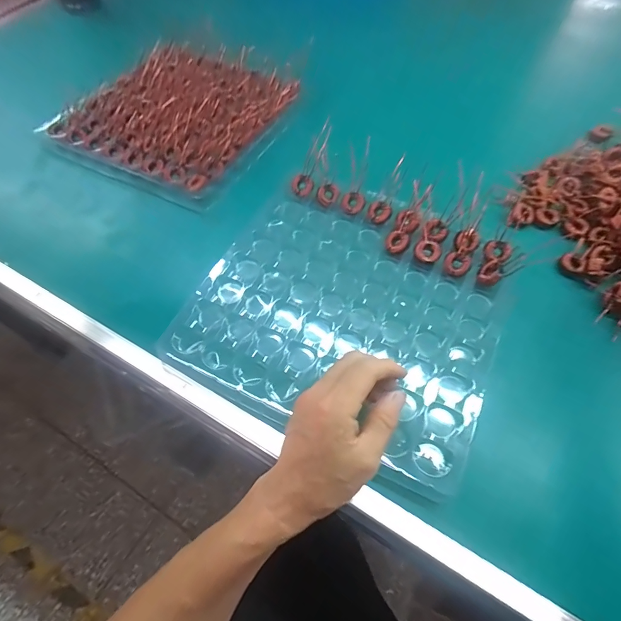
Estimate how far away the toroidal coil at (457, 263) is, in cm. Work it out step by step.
Edge pixels: (443, 264), (471, 264)
Actual size ≈ 3.1 cm
Size in the image = 471 − 443 = 28 px
Focal length ≈ 390 px
Distance from the camera = focal length × actual size ÷ size in the image = 390 × 3.1 ÷ 28 = 43.2 cm
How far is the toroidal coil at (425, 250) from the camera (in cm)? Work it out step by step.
Edge pixels: (413, 251), (441, 251)
Actual size ≈ 3.1 cm
Size in the image = 441 − 413 = 28 px
Distance from the camera = focal length × actual size ÷ size in the image = 390 × 3.1 ÷ 28 = 43.2 cm
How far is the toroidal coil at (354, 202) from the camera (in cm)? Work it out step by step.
Edge pixels: (340, 203), (365, 203)
Actual size ≈ 3.0 cm
Size in the image = 365 − 340 = 25 px
Distance from the camera = focal length × actual size ÷ size in the image = 390 × 3.0 ÷ 25 = 46.8 cm
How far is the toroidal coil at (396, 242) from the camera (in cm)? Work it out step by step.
Edge pixels: (384, 242), (409, 242)
Actual size ≈ 2.8 cm
Size in the image = 409 − 384 = 25 px
Distance from the camera = focal length × actual size ÷ size in the image = 390 × 2.8 ÷ 25 = 43.7 cm
